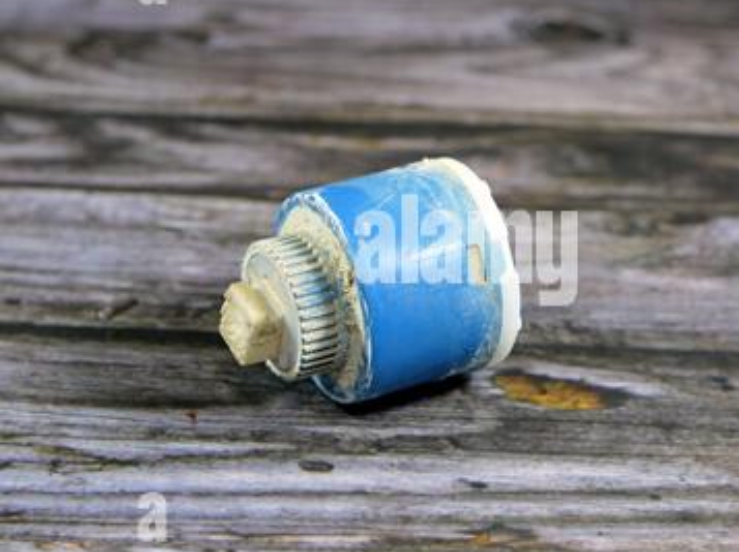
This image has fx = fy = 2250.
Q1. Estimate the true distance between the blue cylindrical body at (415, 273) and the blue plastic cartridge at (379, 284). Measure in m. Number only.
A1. 0.007

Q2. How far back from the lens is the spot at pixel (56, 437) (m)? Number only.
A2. 0.386

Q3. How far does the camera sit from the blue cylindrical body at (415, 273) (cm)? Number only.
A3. 37.6

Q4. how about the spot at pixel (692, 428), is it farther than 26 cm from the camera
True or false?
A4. True.

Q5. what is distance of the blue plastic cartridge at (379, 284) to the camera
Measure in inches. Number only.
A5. 14.7

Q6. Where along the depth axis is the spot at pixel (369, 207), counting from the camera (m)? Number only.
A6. 0.379

